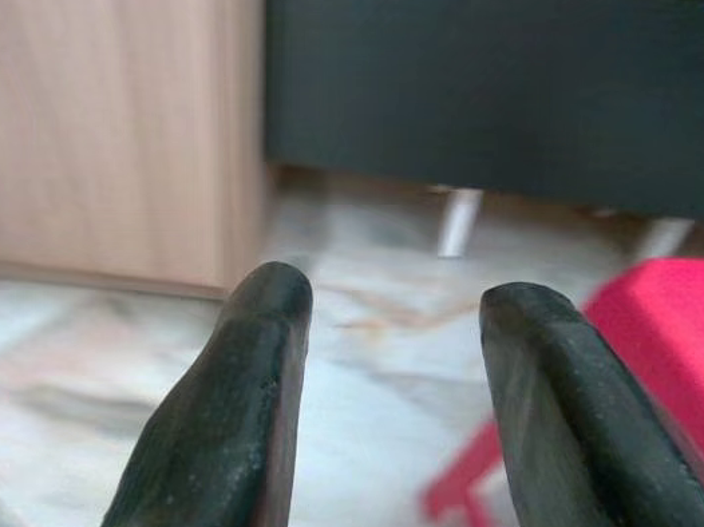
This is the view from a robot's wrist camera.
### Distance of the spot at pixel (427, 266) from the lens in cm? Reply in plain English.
In camera coordinates, the spot at pixel (427, 266) has a depth of 100.3 centimeters.

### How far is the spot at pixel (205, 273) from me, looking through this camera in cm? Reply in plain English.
Measured from the camera, the spot at pixel (205, 273) is 76.8 centimeters away.

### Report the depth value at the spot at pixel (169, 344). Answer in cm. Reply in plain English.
From the viewpoint of this photo, the spot at pixel (169, 344) is 80.1 centimeters away.

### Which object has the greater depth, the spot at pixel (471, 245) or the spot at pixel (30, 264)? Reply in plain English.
Of the pair the spot at pixel (471, 245) and the spot at pixel (30, 264), the one farther out is the spot at pixel (471, 245).

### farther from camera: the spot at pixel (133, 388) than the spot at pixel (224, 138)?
Yep

